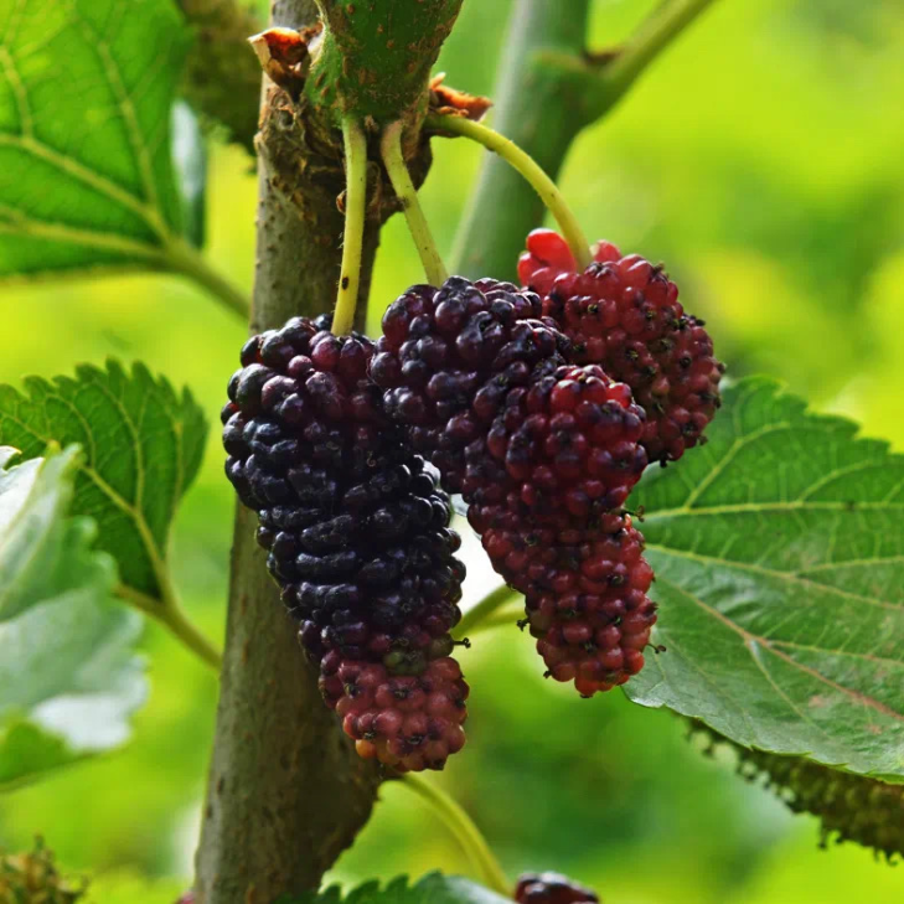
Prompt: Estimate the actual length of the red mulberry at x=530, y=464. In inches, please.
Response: 1.0 inches

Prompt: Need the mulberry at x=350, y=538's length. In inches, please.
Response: 1.1 inches

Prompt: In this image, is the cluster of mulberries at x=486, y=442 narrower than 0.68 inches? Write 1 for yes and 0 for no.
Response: 0

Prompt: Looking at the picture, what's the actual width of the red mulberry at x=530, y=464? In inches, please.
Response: 0.5 inches

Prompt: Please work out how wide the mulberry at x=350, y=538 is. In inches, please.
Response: 0.5 inches

